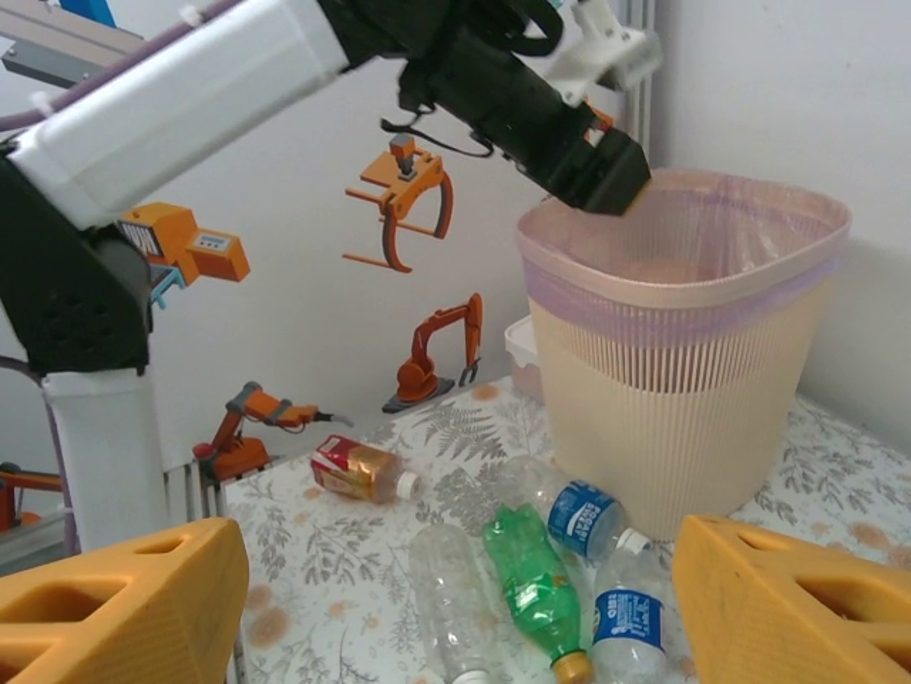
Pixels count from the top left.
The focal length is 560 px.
<question>Would sliding the brown-labelled bottle at x=355, y=468 a little rightward in the image bring it nearer to the green bottle at x=534, y=584?</question>
<answer>yes</answer>
<question>If y coordinates were measured upward from the bottom edge of the photo, which of the brown-labelled bottle at x=355, y=468 or the green bottle at x=534, y=584 would have the smaller y?</question>
<answer>the green bottle</answer>
<question>Want the bin at x=683, y=371 farther from the image centre? Push it from which side, right or left?</question>
<answer>left</answer>
<question>Where would the bin at x=683, y=371 land, bottom or top, once the image is given a quarter-turn clockwise?</question>
<answer>bottom</answer>
<question>Explaining to a person looking back at the camera: is the blue-labelled bottle at x=577, y=516 on their left or right relative to the brown-labelled bottle at x=355, y=468?</question>
<answer>left</answer>
